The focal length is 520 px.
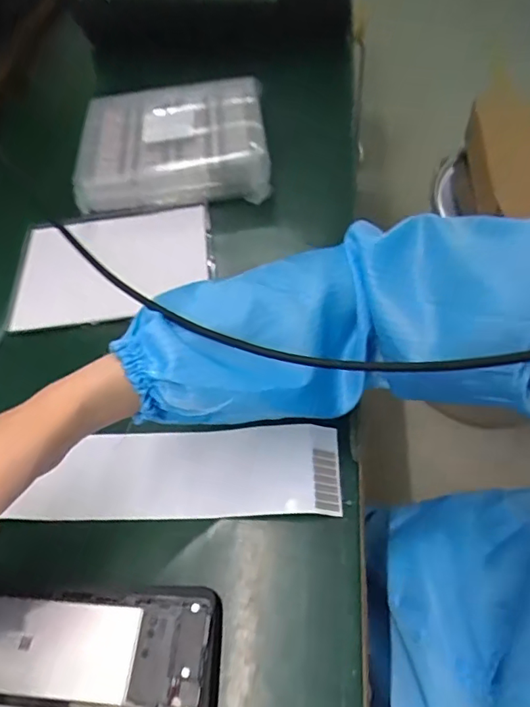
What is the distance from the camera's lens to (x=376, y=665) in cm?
45.5

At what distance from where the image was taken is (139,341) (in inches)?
12.48

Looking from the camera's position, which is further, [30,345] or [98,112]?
[98,112]

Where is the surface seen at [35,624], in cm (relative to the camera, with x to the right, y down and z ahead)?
(-17.8, 21.0, 40.1)

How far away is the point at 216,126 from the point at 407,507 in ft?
1.62

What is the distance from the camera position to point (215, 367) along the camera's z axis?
0.32m

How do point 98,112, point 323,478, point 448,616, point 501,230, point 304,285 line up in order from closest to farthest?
point 501,230
point 304,285
point 323,478
point 448,616
point 98,112

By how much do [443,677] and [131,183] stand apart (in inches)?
21.82

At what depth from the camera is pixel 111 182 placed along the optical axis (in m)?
0.57

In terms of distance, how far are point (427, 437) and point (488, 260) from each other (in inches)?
11.64

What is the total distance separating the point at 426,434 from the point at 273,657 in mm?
292

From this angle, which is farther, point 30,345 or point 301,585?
point 30,345

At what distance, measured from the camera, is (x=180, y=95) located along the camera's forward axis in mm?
655

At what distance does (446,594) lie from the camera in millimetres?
473

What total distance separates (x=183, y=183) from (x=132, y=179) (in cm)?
5.5

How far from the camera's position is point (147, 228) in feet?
1.98

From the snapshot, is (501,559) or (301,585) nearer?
(301,585)

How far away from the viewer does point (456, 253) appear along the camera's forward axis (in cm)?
31.1

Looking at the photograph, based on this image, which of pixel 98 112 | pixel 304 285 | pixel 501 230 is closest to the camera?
pixel 501 230

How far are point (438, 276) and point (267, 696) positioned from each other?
0.28 metres

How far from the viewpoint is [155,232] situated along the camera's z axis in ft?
2.00

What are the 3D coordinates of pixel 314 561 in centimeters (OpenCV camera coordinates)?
(3.5, 14.7, 36.6)

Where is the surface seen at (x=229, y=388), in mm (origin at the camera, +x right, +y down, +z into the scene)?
(-22, 22, 318)
